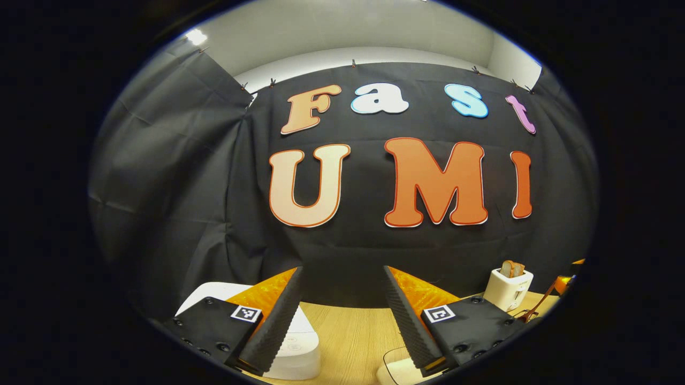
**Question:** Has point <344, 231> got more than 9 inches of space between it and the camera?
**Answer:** yes

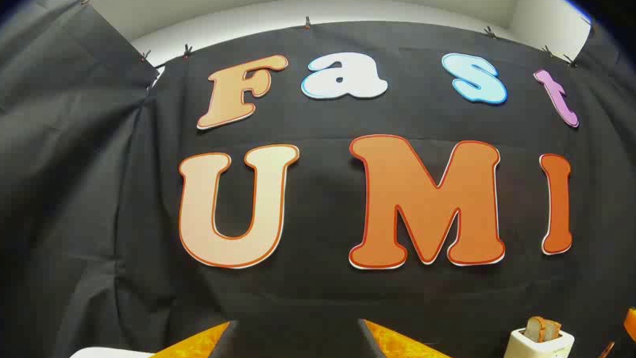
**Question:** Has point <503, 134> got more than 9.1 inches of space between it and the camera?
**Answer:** yes

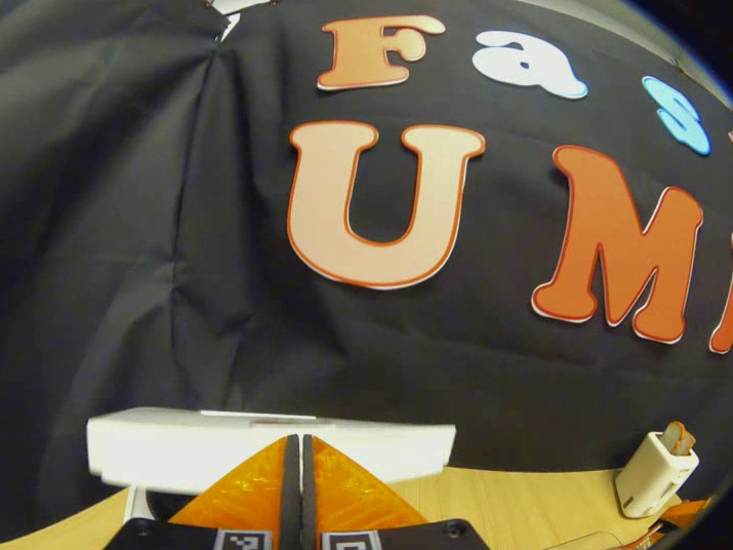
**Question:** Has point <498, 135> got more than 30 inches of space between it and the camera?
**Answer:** no

